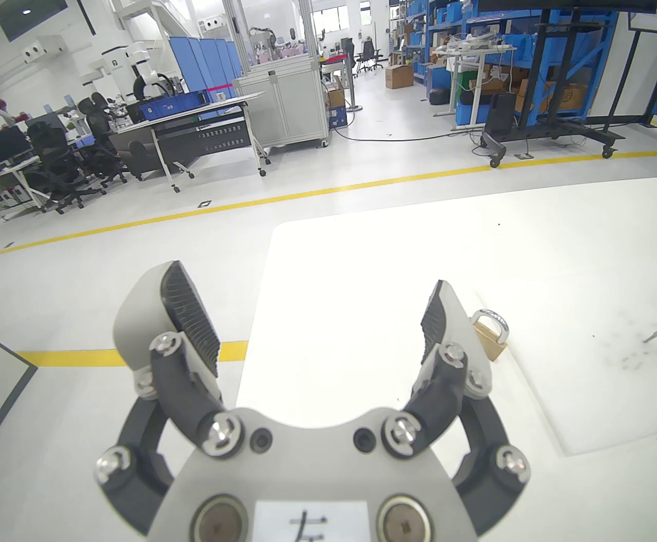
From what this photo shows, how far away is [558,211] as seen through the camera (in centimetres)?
41.4

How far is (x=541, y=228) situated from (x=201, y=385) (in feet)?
1.727

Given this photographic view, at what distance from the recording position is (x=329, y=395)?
27.0 cm

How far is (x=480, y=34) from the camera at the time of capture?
2.201 meters

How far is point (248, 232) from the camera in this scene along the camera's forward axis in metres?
1.906

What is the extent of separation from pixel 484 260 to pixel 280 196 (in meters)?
2.121

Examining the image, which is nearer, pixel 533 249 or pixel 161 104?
pixel 533 249

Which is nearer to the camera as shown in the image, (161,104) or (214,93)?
(161,104)

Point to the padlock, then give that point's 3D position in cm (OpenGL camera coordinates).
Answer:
[490,331], at (18.5, -6.4, -25.8)

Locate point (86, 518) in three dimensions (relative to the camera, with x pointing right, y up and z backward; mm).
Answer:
(-838, -886, -753)

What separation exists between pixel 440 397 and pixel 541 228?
1.563 ft

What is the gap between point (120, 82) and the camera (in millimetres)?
2770

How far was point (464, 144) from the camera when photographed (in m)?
2.405

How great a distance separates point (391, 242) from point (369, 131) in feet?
10.846

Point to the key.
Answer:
(652, 336)

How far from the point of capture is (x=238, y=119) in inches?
104.38

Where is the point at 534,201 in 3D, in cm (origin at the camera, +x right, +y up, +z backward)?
(40.8, 13.3, -44.4)

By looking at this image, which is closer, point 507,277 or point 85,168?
point 507,277

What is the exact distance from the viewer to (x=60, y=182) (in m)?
2.865
